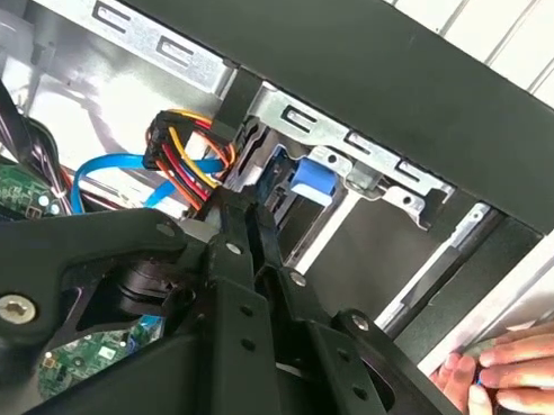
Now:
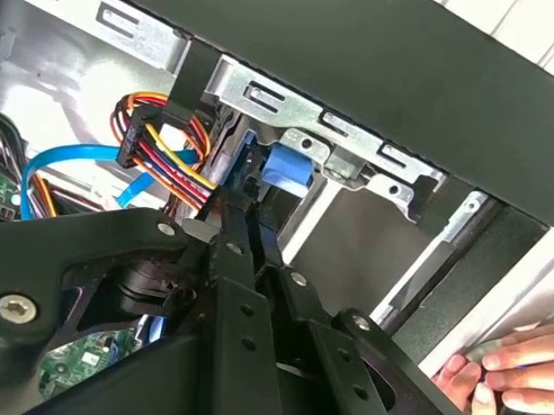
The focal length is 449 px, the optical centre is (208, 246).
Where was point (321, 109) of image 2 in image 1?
[347, 130]
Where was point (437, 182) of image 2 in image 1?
[446, 195]
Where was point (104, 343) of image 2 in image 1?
[120, 338]
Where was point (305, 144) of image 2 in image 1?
[331, 159]
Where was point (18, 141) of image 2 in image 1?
[53, 146]
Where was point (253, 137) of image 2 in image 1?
[281, 151]
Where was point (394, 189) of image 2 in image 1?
[407, 200]
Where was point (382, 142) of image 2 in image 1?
[399, 159]
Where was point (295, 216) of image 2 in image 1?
[318, 222]
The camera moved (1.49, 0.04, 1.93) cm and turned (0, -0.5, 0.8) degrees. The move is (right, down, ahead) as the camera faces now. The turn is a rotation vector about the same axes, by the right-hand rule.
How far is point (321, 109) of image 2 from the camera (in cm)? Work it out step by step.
In image 1: (347, 130)
Lens distortion: small
With the camera's turn undone = (347, 130) rotated by (0, 0.5, -0.8) degrees = (350, 128)
Disparity in x = 350 − 321 = 29 px
Pixels from centre = 350 − 208 = 142 px
Depth = (focal length × move right − pixels from centre × move ahead) ÷ disparity = (449 × 1.49 − 142 × 1.93) ÷ 29 = (669.01 − 274.06) ÷ 29 = 394.95 ÷ 29 = 13.6 cm
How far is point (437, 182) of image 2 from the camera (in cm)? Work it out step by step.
In image 1: (446, 195)
Lens distortion: small
With the camera's turn undone = (446, 195) rotated by (0, 0.5, -0.8) degrees = (450, 191)
Disparity in x = 450 − 437 = 13 px
Pixels from centre = 450 − 208 = 242 px
Depth = (focal length × move right − pixels from centre × move ahead) ÷ disparity = (449 × 1.49 − 242 × 1.93) ÷ 13 = (669.01 − 467.06) ÷ 13 = 201.95 ÷ 13 = 15.5 cm
